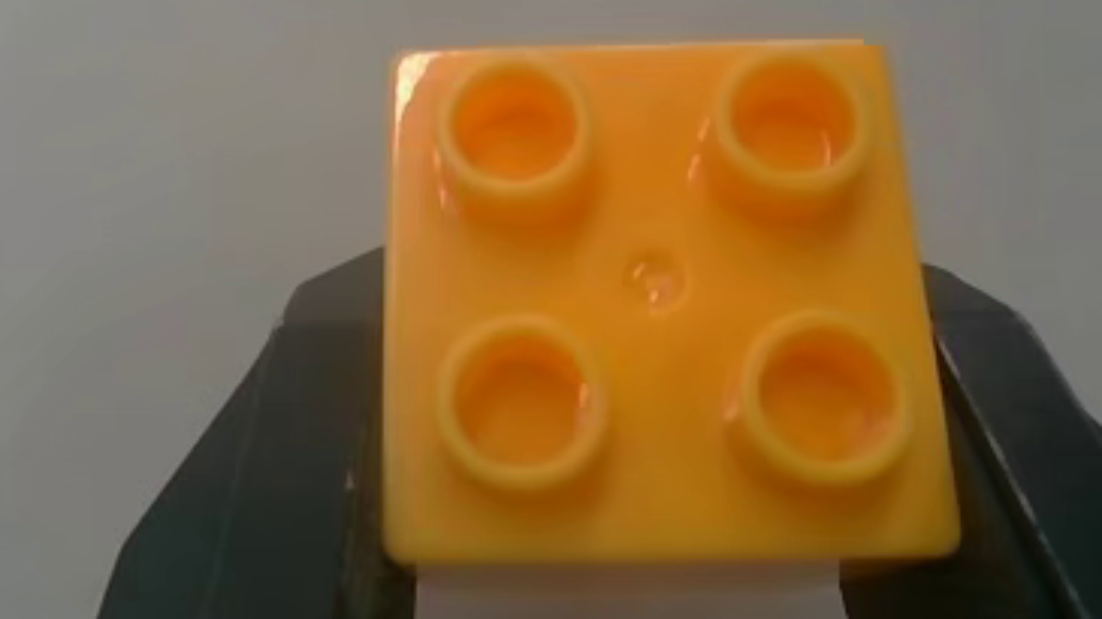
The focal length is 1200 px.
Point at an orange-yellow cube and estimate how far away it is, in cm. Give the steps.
Location: (662, 339)
Endpoints: (386, 308), (921, 299)
Span in pixels = √((921 - 386)² + (308 - 299)²) = 535 px
Physical span ≈ 3.3 cm
Distance from the camera = focal length · physical span / span in pixels = 1200 · 3.3 / 535 = 7.4 cm
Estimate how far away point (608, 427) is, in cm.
6.9
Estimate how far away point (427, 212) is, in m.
0.08
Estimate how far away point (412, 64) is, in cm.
8.1
